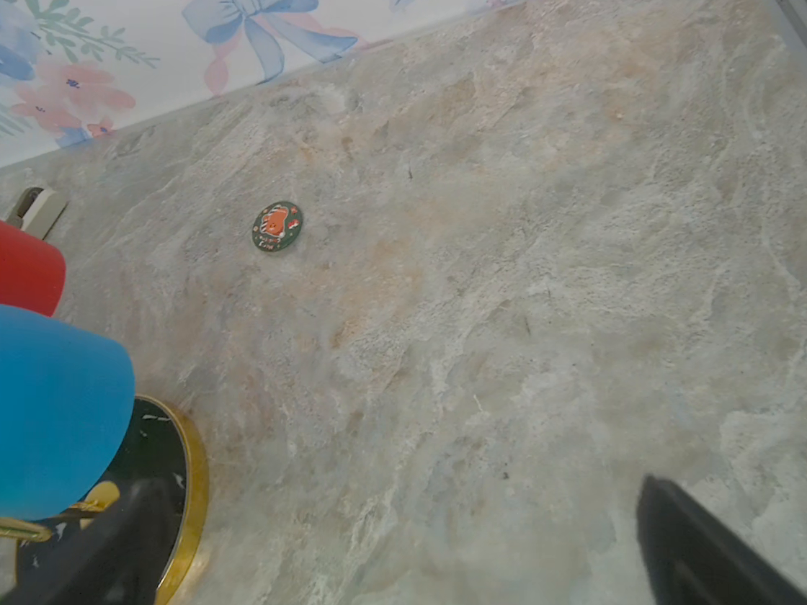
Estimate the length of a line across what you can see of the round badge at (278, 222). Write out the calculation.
True size ≈ 4.7 cm
Opposite edges: (265, 250), (289, 202)
Size in pixels = sqrt((289 - 265)^2 + (250 - 202)^2) = 54 px
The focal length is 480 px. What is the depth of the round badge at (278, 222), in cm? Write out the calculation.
Depth = focal length * true size / size in pixels = 480 * 4.7 / 54 = 41.8 cm
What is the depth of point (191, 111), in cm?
56.5
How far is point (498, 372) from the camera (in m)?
0.33
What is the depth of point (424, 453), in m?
0.33
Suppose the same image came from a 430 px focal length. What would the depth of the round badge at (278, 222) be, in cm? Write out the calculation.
Depth = focal length * true size / size in pixels = 430 * 4.7 / 54 = 37.4 cm
